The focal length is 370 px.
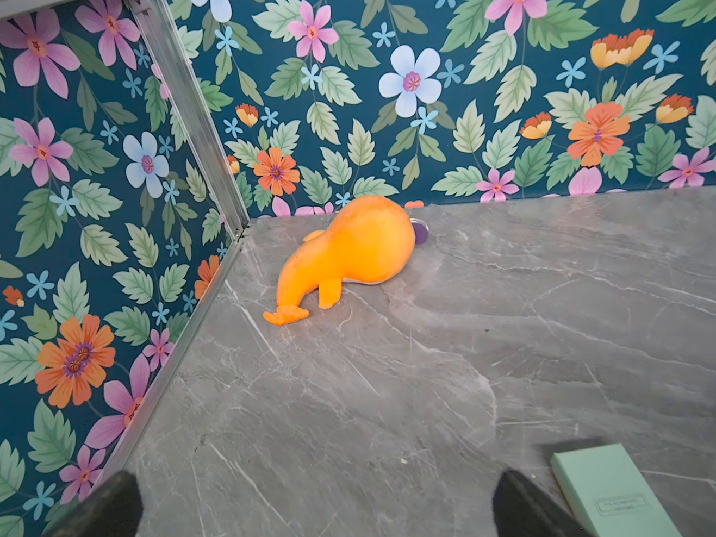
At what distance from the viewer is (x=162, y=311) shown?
536mm

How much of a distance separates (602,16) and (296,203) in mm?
495

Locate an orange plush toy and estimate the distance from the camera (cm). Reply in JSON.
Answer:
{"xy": [348, 257], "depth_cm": 47.7}

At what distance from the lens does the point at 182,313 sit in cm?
57.6

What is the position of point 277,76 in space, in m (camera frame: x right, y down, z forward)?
(-0.130, -0.283, 0.577)

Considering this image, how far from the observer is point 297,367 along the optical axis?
433 mm

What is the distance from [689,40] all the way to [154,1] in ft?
2.28

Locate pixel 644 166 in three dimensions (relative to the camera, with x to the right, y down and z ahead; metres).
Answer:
(0.401, -0.134, 0.567)

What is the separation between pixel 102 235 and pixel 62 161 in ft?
0.30

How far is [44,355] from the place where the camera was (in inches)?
14.36

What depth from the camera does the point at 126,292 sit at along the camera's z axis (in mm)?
476

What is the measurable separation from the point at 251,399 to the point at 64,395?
21.1cm

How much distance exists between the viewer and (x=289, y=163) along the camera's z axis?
658 mm

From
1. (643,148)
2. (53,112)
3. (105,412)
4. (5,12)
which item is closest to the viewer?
(5,12)

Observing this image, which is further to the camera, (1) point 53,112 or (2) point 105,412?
(2) point 105,412

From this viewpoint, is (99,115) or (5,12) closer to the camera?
(5,12)

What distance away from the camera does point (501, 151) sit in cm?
58.7

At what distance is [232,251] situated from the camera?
62.9 centimetres
